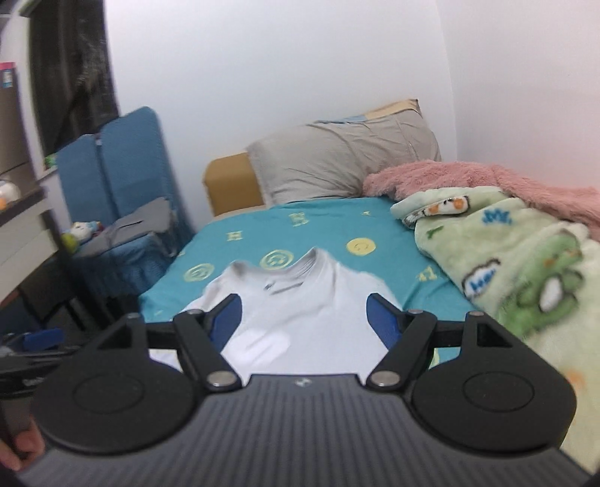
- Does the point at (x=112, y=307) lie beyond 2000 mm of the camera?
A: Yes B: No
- B: No
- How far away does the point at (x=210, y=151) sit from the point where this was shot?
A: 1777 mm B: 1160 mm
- B: 1160 mm
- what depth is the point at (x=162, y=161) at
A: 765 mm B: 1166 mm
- B: 1166 mm
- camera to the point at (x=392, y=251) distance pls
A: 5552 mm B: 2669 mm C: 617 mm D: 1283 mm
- C: 617 mm
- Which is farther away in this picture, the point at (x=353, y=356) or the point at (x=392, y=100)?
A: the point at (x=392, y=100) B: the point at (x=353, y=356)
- A: the point at (x=392, y=100)
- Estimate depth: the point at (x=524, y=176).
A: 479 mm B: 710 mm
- A: 479 mm
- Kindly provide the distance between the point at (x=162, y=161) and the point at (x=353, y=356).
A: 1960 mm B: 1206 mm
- B: 1206 mm
